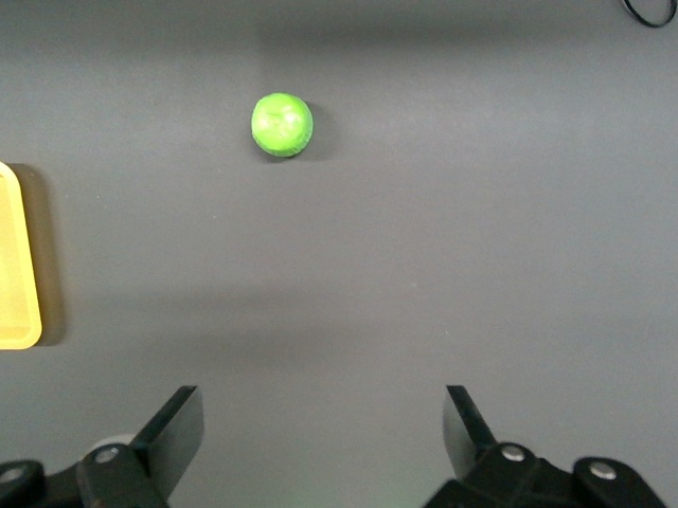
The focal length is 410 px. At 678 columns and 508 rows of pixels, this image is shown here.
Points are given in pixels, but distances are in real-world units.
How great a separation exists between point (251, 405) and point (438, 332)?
11.77 inches

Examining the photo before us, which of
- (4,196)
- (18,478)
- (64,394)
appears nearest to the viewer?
(18,478)

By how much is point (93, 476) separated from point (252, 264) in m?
0.483

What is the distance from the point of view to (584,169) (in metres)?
0.539

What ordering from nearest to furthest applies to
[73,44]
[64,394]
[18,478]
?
[18,478] → [73,44] → [64,394]

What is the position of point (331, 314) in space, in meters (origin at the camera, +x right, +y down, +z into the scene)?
(-0.015, 0.085, 0.586)

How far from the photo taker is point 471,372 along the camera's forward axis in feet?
1.964

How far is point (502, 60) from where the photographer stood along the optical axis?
0.516 metres

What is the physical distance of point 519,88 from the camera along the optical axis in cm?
52.1

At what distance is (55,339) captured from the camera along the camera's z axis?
1.977 feet

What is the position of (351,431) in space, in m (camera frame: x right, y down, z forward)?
(0.014, 0.267, 0.621)

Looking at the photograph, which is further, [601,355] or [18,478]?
[601,355]

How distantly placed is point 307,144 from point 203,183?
0.150 m

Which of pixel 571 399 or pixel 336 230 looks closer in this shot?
pixel 336 230

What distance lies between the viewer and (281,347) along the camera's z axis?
0.597 meters

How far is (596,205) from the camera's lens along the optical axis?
0.548 metres

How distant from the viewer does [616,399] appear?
603 mm

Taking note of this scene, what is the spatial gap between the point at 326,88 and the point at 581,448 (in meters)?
0.646

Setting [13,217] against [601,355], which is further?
[601,355]

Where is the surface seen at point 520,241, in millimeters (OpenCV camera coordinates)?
(245, -19, 560)

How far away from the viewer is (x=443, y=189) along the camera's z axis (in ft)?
1.799

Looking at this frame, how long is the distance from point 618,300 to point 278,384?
0.503 m

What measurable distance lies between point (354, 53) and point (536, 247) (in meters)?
0.354
